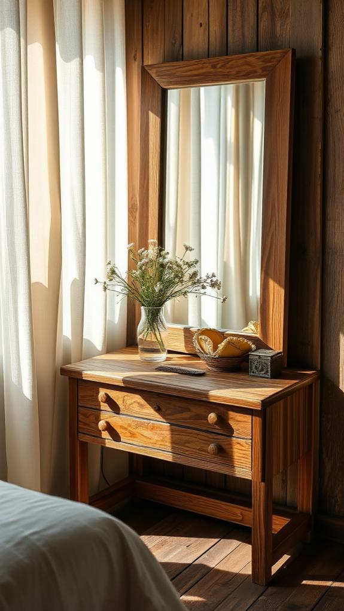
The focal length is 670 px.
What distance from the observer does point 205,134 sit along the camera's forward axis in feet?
9.03

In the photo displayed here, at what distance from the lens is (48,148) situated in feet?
8.55

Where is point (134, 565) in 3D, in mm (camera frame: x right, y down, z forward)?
(-83, 570, 1468)

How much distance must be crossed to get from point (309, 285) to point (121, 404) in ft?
2.88

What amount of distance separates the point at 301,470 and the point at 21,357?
1.21 metres

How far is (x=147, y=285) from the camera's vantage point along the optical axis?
271cm

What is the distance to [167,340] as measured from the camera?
274 cm

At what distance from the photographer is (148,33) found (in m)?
2.97

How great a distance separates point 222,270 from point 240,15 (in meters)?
1.04

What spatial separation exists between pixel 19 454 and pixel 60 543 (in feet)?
3.79

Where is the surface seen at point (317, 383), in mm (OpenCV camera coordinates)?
(578, 309, 2652)

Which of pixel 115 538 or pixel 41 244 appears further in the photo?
pixel 41 244

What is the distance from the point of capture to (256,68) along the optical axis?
260cm

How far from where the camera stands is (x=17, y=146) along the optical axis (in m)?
2.36

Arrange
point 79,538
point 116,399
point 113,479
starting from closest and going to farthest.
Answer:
point 79,538 < point 116,399 < point 113,479

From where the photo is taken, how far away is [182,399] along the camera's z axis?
2422 millimetres

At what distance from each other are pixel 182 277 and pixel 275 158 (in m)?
0.59

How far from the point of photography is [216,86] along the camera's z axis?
2.73m

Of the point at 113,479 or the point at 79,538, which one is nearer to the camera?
the point at 79,538

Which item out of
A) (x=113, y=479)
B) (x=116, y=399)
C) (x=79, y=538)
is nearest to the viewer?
(x=79, y=538)

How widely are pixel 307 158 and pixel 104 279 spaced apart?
0.99m

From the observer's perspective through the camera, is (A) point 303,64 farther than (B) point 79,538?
Yes

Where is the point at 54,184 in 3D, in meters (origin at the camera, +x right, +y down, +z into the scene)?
(-0.46, -0.47, 2.62)
